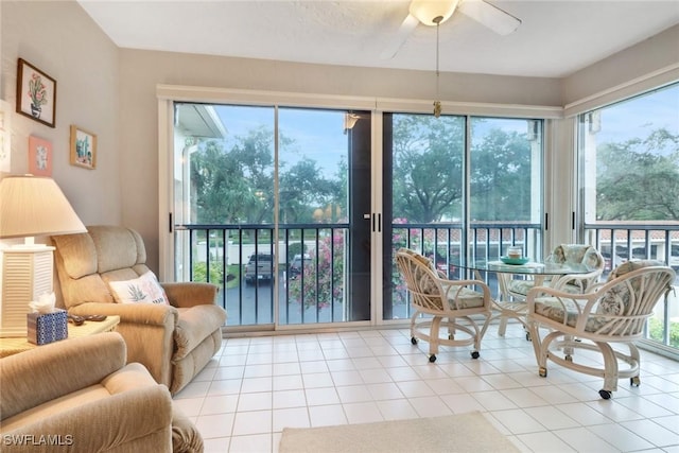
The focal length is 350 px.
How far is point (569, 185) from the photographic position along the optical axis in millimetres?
3643

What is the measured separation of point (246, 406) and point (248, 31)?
2.69 metres

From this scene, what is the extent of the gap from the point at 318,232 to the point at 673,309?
311 centimetres

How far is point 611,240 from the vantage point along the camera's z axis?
3.37 m

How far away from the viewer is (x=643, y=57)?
292cm

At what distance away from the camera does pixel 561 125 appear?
3703 millimetres

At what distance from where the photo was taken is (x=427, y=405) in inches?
80.6

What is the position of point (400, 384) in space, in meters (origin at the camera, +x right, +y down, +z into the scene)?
(0.40, 1.05, 2.31)

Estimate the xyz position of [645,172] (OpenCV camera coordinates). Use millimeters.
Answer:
(2622, -463, 2986)

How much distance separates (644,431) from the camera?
5.93 ft

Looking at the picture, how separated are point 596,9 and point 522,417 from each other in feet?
9.04

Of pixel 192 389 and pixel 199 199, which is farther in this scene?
pixel 199 199

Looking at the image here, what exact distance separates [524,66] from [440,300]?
8.18 feet

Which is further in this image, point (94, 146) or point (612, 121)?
point (612, 121)

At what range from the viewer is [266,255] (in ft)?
11.3

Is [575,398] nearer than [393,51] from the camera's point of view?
Yes

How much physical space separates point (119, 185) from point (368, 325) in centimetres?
263

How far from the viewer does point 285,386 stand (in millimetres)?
2277

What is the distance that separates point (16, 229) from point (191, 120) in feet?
6.76

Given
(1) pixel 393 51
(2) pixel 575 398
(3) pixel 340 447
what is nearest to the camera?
(3) pixel 340 447

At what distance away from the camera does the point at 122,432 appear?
42.0 inches

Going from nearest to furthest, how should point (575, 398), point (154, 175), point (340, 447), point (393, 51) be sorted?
1. point (340, 447)
2. point (575, 398)
3. point (393, 51)
4. point (154, 175)

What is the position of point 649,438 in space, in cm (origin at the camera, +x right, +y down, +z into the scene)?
(156, 106, 175)
